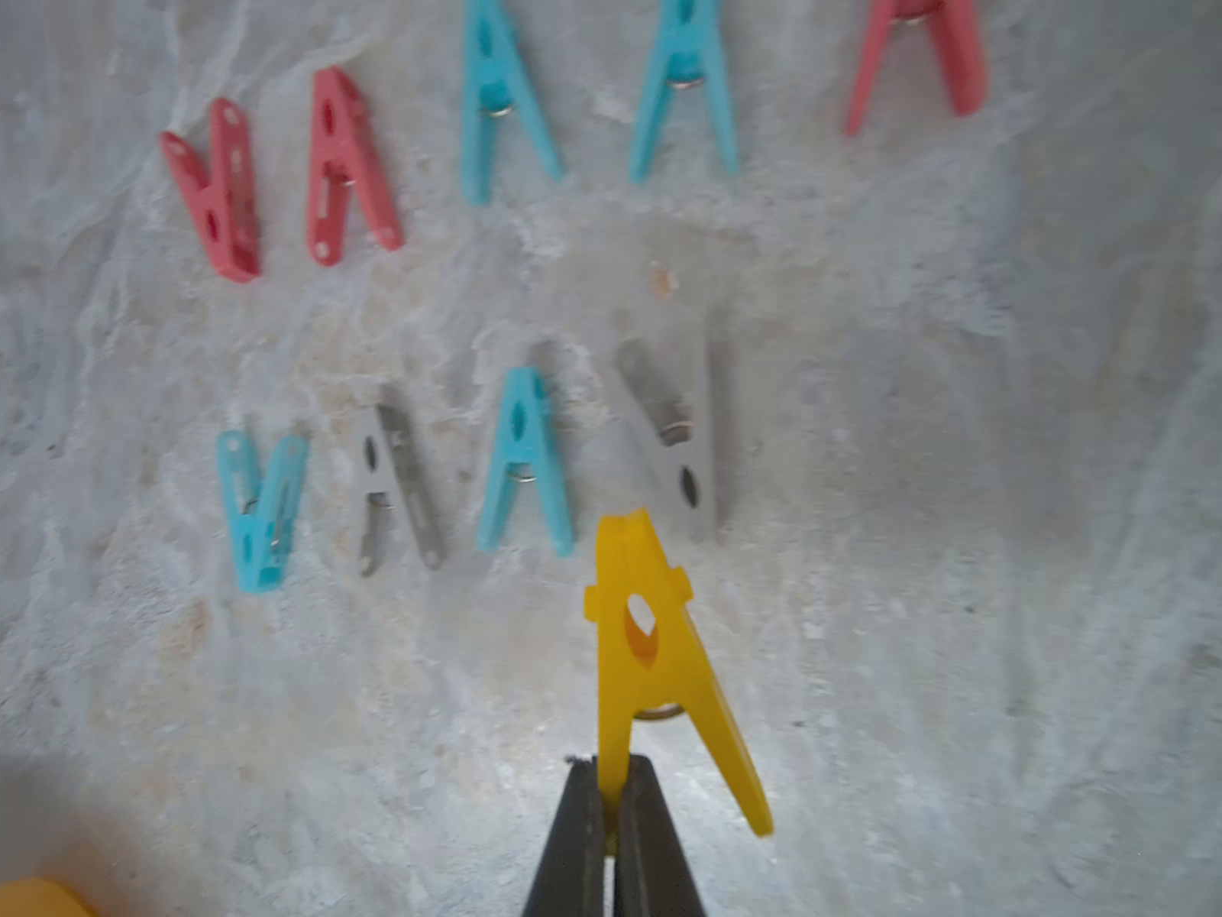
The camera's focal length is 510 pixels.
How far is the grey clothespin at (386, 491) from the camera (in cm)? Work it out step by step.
Physical size: about 2.5 cm
Edge pixels: (352, 501), (421, 482)
Size in pixels = sqrt((421 - 352)^2 + (501 - 482)^2) = 72 px
Depth = focal length * physical size / size in pixels = 510 * 2.5 / 72 = 17.7 cm
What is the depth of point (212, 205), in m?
0.18
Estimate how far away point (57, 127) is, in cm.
22.0
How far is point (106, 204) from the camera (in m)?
0.21
